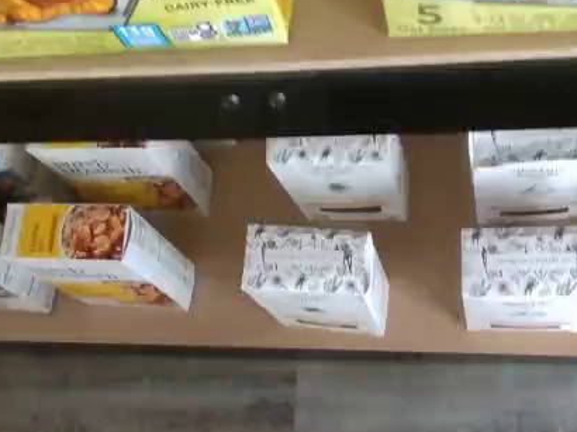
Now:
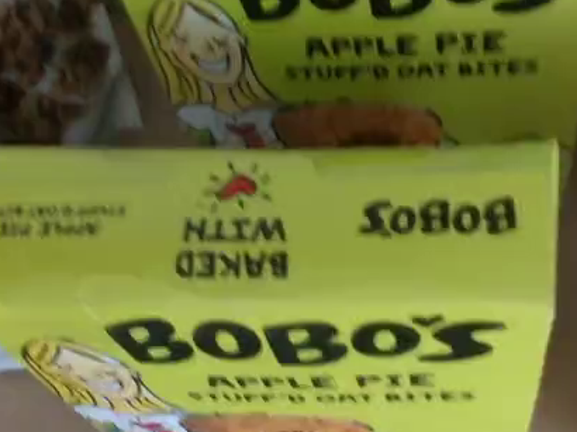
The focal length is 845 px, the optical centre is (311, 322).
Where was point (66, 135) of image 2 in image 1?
out of view
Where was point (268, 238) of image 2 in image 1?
out of view
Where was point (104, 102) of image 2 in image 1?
out of view
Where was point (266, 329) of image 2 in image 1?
out of view
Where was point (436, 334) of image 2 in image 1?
out of view
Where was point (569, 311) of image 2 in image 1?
out of view
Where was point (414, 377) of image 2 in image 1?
out of view
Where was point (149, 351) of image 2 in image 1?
out of view
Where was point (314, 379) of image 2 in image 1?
out of view
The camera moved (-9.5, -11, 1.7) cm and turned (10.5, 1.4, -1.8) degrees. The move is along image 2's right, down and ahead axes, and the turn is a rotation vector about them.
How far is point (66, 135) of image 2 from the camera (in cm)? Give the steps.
Match in image 1: out of view, so can't triangulate
Estimated depth: about 39.3 cm
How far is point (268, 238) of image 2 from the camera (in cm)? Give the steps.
Match in image 1: out of view, so can't triangulate
Estimated depth: about 21.2 cm
